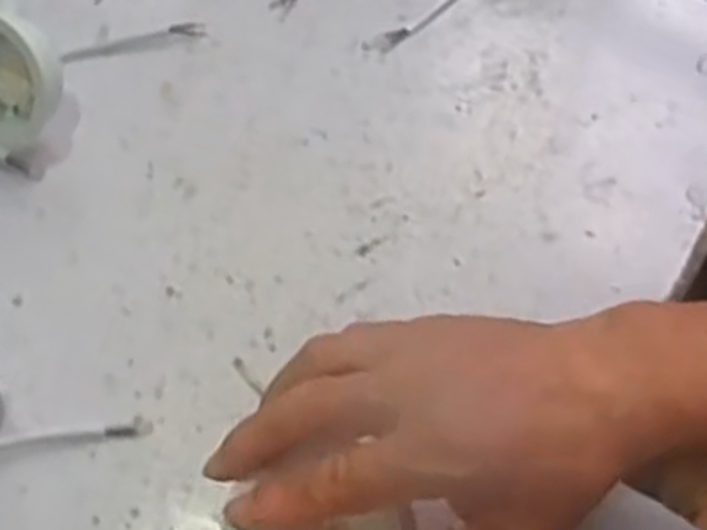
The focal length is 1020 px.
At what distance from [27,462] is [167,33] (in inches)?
9.15

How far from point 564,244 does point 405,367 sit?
15.8 cm

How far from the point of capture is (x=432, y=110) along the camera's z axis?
531mm

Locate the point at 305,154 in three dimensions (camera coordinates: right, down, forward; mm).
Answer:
(-25, -58, 517)

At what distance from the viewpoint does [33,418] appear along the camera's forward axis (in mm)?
458

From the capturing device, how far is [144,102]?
532mm

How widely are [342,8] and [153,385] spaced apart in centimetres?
23.1

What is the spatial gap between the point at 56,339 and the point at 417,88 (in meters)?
0.22

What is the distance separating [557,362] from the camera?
14.44 inches

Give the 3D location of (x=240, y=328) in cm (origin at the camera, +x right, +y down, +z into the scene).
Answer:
(-5.2, 2.7, 48.0)

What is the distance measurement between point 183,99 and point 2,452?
0.634 ft

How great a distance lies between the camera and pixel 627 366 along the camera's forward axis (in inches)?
14.34

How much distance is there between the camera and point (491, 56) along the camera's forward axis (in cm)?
54.8

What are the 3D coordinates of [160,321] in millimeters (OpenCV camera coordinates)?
(-89, 24, 481)

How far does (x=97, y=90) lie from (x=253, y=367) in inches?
6.90

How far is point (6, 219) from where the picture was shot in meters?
0.50

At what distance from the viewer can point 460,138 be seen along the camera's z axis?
52.4cm

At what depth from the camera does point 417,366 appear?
372mm
